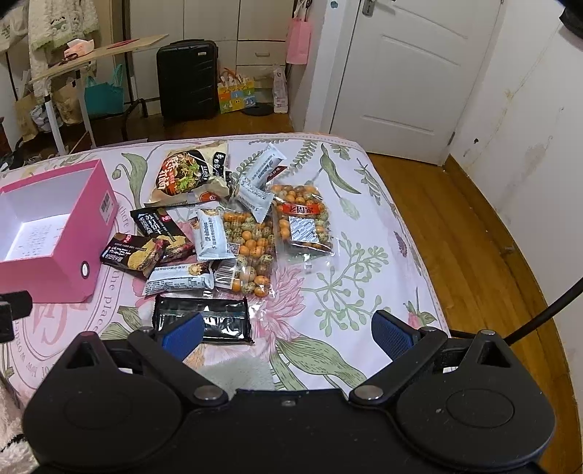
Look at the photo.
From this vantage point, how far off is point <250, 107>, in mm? 1664 millimetres
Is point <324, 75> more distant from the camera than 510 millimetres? yes
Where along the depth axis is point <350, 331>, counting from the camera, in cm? 33.8 centimetres
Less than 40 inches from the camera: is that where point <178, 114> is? no
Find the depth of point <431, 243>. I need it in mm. 1118 millimetres
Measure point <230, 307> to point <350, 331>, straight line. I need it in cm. 15.7 centimetres
